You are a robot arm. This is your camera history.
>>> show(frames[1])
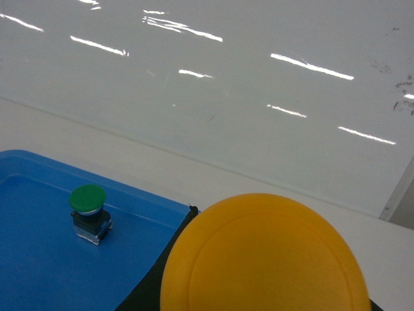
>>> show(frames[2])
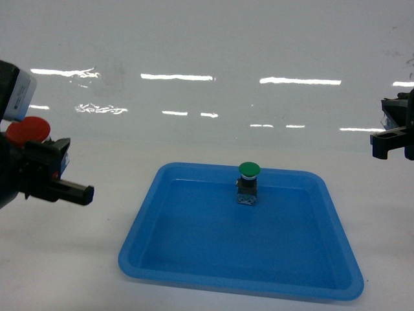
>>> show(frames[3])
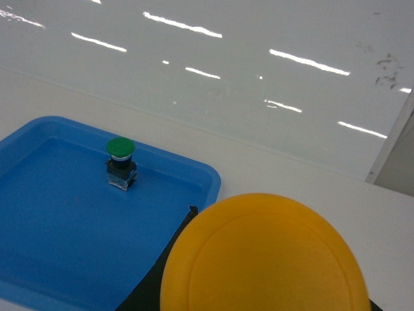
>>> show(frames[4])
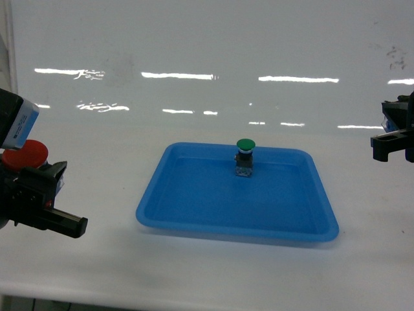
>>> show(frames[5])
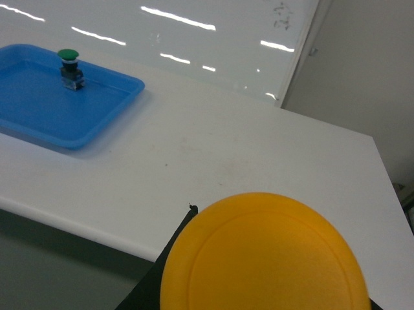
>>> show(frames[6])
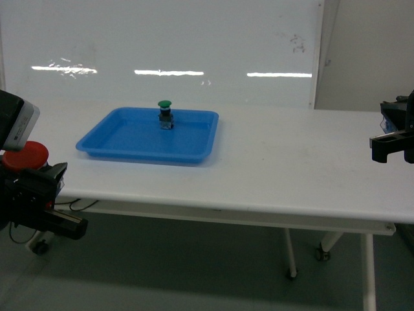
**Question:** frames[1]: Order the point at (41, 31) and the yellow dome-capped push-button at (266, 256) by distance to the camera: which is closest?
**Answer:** the yellow dome-capped push-button at (266, 256)

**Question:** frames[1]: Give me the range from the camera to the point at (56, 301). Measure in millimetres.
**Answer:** about 276 mm

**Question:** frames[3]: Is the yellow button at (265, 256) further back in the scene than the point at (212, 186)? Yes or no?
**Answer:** no

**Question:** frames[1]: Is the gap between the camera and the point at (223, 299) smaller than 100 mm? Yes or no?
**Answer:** yes

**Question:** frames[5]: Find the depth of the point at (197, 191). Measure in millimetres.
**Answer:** about 432 mm

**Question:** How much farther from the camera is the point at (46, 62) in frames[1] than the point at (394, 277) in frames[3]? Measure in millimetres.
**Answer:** 104 mm

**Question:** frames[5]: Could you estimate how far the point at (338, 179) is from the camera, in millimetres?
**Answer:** about 534 mm

